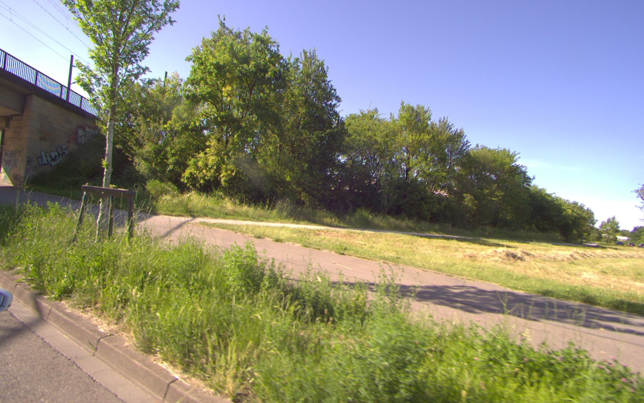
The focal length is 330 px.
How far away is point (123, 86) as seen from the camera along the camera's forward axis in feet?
18.3

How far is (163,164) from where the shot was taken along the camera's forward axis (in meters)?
20.8

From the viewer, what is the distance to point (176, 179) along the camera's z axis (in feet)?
65.3

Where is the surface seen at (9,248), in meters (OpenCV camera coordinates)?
(-4.94, 0.57, 5.21)

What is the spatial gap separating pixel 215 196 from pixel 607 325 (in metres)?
16.8

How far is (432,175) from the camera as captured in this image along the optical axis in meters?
30.4

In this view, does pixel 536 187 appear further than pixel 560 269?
Yes

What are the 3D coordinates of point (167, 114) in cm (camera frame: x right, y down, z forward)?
(-1052, -625, 2233)

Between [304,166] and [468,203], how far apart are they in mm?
15989

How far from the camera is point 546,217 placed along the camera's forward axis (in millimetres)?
47334

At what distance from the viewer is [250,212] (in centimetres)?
1671

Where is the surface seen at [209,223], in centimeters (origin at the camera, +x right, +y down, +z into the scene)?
(-407, 44, 1181)

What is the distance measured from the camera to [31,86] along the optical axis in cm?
1911

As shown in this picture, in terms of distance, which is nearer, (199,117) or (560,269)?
(560,269)

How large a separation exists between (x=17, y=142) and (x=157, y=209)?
14157mm

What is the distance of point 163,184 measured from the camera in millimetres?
16537

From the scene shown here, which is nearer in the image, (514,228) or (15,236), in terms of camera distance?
(15,236)

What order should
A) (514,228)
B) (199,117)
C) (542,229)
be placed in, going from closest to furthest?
1. (199,117)
2. (514,228)
3. (542,229)

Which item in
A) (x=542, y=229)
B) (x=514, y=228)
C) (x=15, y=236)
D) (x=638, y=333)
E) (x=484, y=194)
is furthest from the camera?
(x=542, y=229)

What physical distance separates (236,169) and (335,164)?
11.4 m

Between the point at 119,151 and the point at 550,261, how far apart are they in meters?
24.4

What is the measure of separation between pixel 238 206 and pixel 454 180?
23287 mm

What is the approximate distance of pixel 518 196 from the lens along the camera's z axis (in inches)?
1645
